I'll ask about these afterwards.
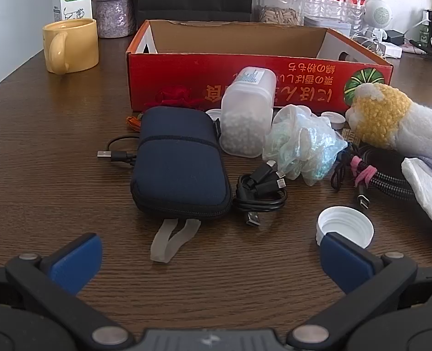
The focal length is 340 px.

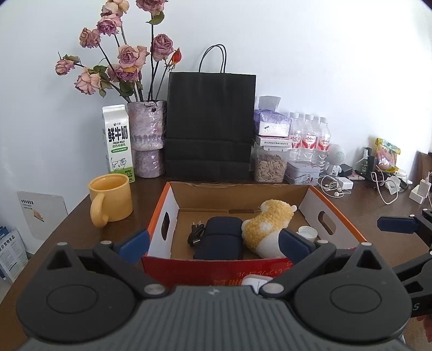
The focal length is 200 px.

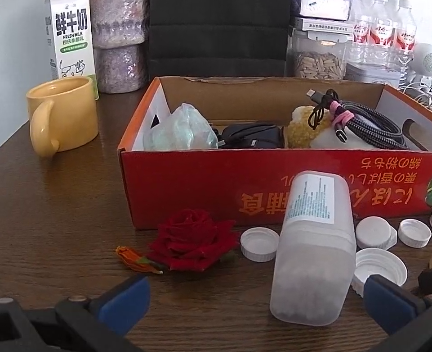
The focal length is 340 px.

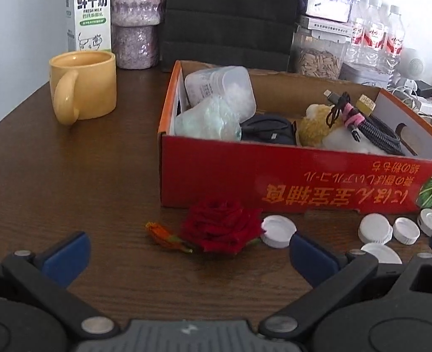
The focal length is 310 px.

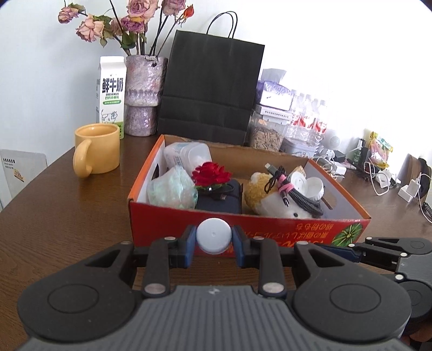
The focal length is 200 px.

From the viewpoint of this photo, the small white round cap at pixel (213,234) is 125 mm away.
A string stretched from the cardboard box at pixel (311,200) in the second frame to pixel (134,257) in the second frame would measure 409 mm.
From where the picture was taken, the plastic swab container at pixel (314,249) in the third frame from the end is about 156 mm away.
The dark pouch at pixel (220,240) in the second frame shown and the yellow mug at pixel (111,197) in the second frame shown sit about 227 mm from each other.
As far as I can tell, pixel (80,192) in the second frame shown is 740 mm from the camera.
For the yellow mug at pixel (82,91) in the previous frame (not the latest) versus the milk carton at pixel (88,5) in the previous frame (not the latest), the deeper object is the milk carton.
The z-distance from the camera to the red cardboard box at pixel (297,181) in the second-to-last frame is 250 mm.
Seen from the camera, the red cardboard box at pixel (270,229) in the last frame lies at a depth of 205 mm.
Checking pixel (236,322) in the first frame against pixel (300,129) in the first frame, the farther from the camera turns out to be pixel (300,129) in the first frame.
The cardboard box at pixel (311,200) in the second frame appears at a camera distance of 420 mm.
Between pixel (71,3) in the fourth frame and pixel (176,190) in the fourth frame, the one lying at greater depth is pixel (71,3) in the fourth frame.
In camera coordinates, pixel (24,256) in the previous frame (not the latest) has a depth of 85 mm.
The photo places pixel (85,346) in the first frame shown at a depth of 58 mm.
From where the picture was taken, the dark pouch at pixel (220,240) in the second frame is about 308 mm away.
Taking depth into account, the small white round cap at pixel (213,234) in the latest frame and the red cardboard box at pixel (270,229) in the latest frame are 102 mm apart.
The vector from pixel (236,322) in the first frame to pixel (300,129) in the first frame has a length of 142 mm.
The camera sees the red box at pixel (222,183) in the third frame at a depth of 243 mm.
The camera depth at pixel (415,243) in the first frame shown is 227 mm.
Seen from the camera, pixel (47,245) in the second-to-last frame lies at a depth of 210 mm.
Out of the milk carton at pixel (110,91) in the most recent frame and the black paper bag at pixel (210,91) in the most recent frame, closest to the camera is the milk carton.
